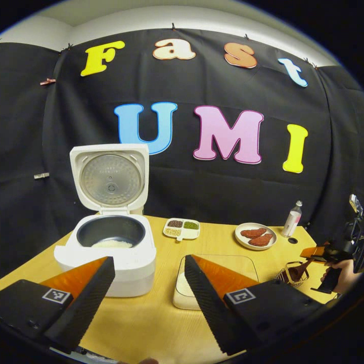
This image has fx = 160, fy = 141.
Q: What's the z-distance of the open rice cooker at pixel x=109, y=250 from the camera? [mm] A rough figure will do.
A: About 266 mm
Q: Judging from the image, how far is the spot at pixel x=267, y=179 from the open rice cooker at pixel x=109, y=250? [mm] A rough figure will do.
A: About 774 mm
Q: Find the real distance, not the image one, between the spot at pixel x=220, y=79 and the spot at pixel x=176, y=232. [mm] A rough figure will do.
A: About 864 mm
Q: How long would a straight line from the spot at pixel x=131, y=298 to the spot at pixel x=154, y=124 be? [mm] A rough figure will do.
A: About 806 mm
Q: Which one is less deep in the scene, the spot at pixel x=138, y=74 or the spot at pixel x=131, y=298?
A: The spot at pixel x=131, y=298
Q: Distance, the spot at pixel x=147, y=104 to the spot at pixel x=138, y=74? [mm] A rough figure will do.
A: About 217 mm
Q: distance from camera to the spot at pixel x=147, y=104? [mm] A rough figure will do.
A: About 722 mm
